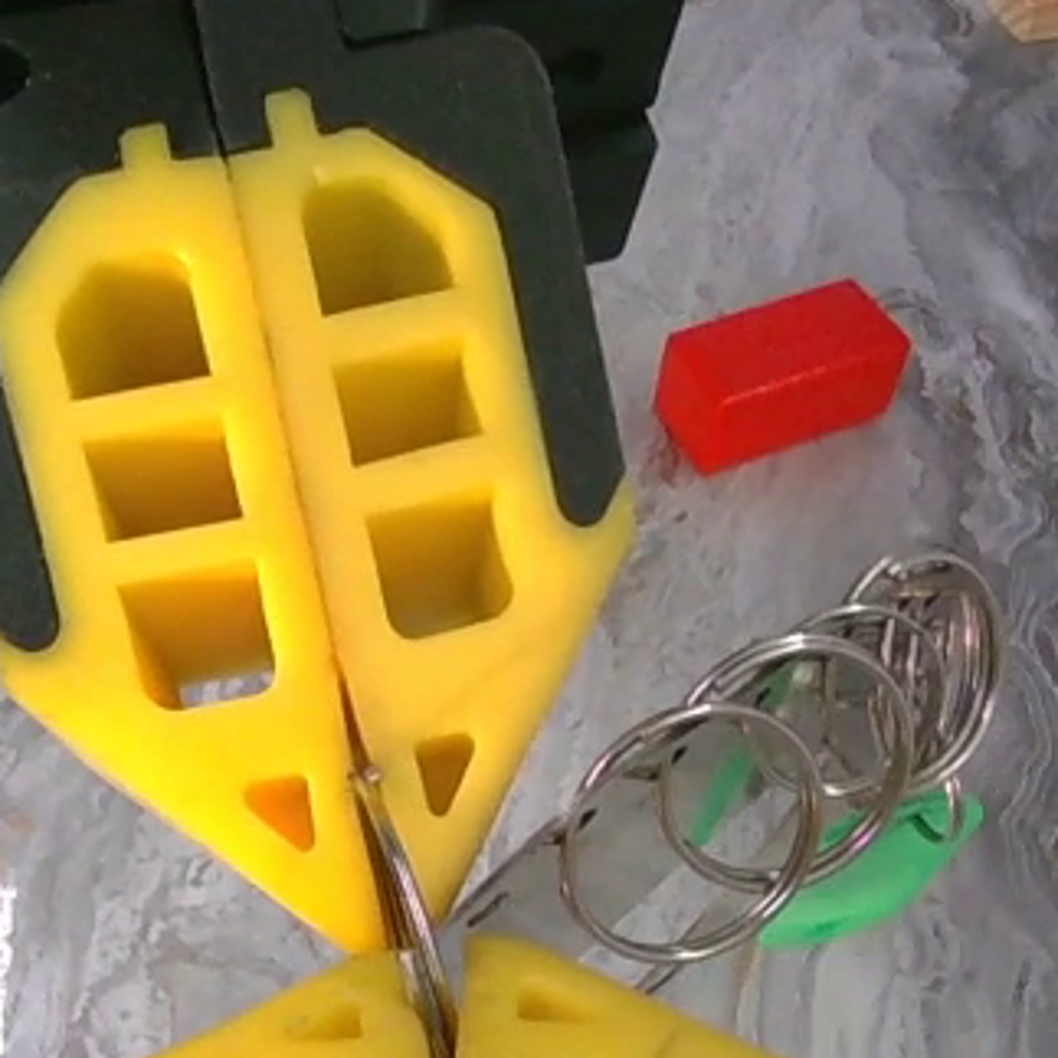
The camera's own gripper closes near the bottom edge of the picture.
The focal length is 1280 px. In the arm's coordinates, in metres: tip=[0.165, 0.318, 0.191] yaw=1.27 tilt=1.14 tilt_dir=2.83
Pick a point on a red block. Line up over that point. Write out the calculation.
Red block: pixel (784, 371)
Where the gripper would land: below the picture
Gap right in the picture ≈ 0.096 m
Gap up in the picture ≈ 0.212 m
Picture right, in the arm's axes = (cos(yaw), sin(yaw)) = (cos(1.27), sin(1.27)) = (0.296, 0.955)
Picture up, in the arm's axes = (-sin(yaw), cos(yaw)) = (-0.955, 0.296)
Move = gap right × picture right + gap up × picture up = 0.096 × (0.296, 0.955) + 0.212 × (-0.955, 0.296) = (-0.174, 0.154) m
New position = tip + move = (0.165, 0.318) + (-0.174, 0.154) = (-0.009, 0.472) m
Length of the move = √((-0.174)² + 0.154²) = 0.232 m
Lined up before the move (within 0.02 m)? 0.232 ≥ 0.02, so no
